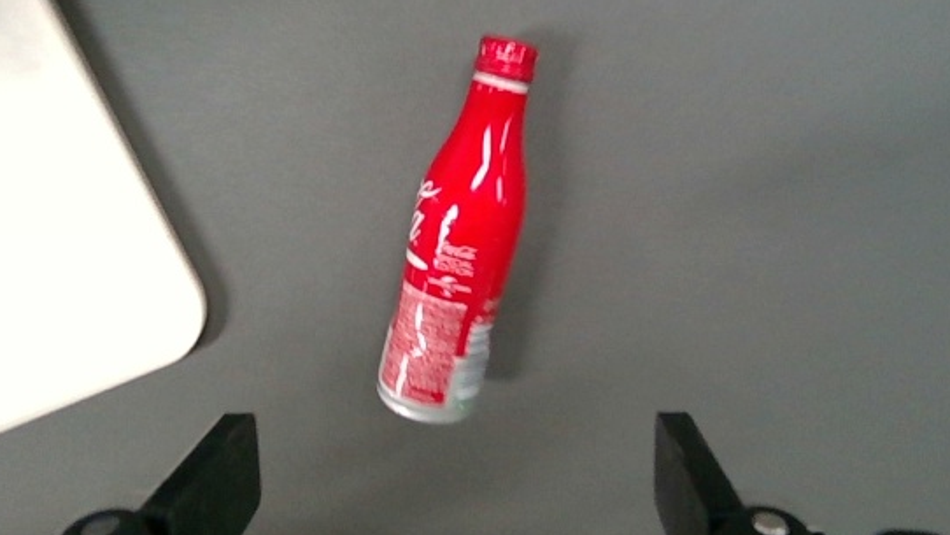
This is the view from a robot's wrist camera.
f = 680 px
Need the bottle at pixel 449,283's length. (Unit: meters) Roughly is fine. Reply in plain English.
Taking its longest dimension, the bottle at pixel 449,283 measures about 0.18 m.

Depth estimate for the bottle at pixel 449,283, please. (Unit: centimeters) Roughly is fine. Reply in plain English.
The bottle at pixel 449,283 lies at roughly 30 cm from the camera.

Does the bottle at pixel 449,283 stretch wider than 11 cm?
no

